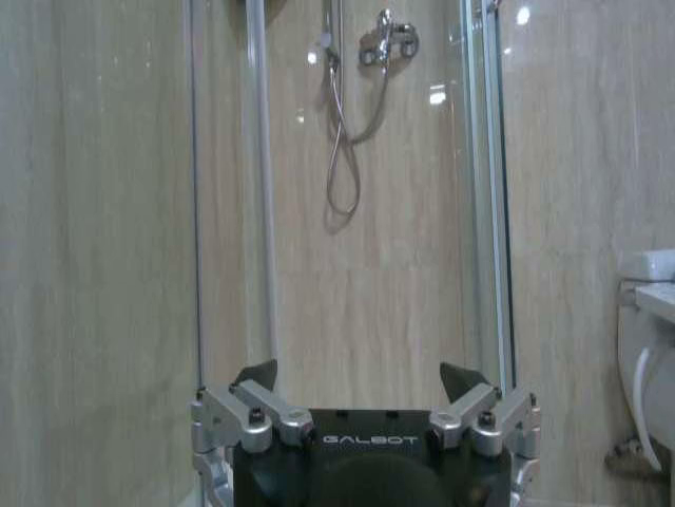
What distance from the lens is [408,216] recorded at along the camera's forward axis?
4.043 ft

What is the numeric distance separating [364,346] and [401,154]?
53.9 cm

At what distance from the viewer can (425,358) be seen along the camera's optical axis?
1.20 meters

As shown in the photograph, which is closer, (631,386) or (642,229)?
(631,386)

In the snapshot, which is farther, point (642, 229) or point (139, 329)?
point (642, 229)

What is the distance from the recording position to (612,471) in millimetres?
1081

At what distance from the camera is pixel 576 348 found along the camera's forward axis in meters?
1.11

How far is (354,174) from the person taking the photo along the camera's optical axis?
1.27 meters

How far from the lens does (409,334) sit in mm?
1213

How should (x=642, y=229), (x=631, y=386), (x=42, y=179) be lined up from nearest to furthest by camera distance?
(x=42, y=179)
(x=631, y=386)
(x=642, y=229)

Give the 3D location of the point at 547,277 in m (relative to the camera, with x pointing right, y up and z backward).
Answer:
(0.687, -0.044, -1.137)

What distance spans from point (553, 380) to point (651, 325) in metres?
0.32

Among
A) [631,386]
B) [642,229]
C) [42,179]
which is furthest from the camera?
[642,229]

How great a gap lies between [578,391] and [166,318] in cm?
121.5

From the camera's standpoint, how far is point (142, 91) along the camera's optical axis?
1.918ft

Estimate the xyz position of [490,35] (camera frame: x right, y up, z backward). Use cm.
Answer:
(34.8, 39.1, -79.4)

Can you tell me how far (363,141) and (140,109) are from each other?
826 millimetres

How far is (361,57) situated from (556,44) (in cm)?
66.8

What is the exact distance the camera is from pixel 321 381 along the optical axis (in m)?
1.26

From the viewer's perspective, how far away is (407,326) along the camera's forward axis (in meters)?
1.22

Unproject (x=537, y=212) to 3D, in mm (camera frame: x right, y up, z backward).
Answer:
(659, 118, -1150)

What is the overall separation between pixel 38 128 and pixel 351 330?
945 millimetres
